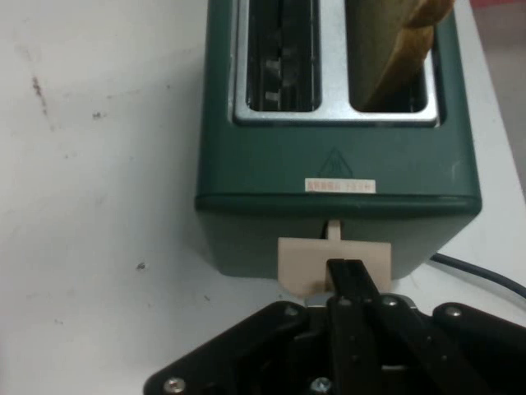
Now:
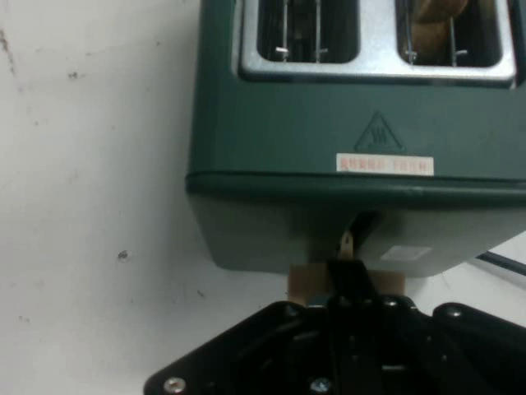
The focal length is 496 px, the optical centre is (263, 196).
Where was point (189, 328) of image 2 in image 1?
[197, 327]
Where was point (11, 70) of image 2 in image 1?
[44, 112]
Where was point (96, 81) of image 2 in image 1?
[116, 119]
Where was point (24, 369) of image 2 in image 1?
[58, 363]
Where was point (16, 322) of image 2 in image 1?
[51, 325]
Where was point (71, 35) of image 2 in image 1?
[95, 81]
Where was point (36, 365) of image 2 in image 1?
[68, 360]
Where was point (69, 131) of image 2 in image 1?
[94, 162]
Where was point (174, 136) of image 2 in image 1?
[183, 165]
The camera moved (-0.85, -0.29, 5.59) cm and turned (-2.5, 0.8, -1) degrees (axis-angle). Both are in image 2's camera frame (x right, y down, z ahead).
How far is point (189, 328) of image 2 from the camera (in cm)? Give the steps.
In image 1: (197, 327)
Lens distortion: small
Without the rotation = (197, 327) rotated by (2.5, -0.8, 1) degrees = (189, 303)
Disparity in y = 303 - 328 = -25 px
Pixels from centre = 303 - 196 = 107 px
Depth = (focal length × move down - pixels from centre × move ahead) / disparity = (496 × (-0.29) - 107 × 5.59) / (-25) = (-143.84 - 598.13) / (-25) = -741.97 / (-25) = 29.7 cm
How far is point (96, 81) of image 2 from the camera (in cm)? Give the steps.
In image 1: (116, 119)
Lens distortion: small
Without the rotation = (116, 119) rotated by (2.5, -0.8, 1) degrees = (109, 94)
Disparity in x = 109 - 96 = 13 px
Pixels from centre = 109 - 263 = -154 px
Depth = (focal length × move right - pixels from centre × move ahead) / disparity = (496 × (-0.85) - (-154) × 5.59) / 13 = (-421.6 - (-860.86)) / 13 = 439.26 / 13 = 33.8 cm
